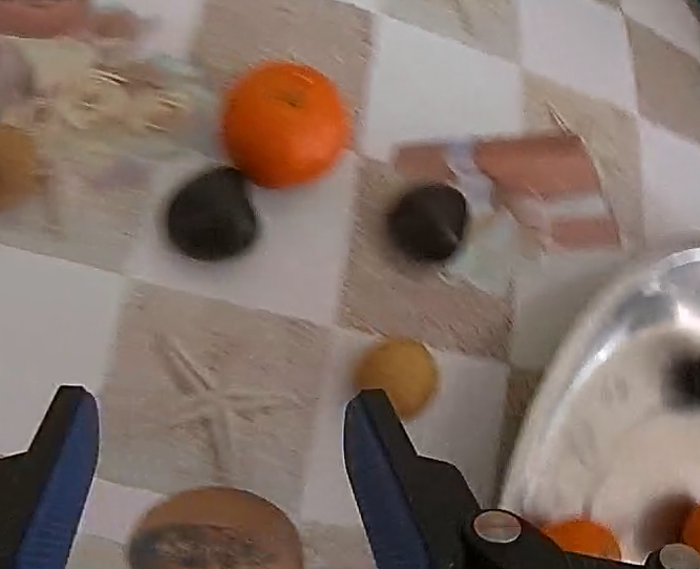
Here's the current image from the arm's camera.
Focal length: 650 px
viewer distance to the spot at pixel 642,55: 29.2 cm
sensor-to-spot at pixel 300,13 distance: 22.7 cm
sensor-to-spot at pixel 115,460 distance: 17.5 cm
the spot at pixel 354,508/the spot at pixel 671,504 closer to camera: The spot at pixel 354,508
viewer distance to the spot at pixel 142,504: 17.5 cm
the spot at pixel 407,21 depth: 24.3 cm
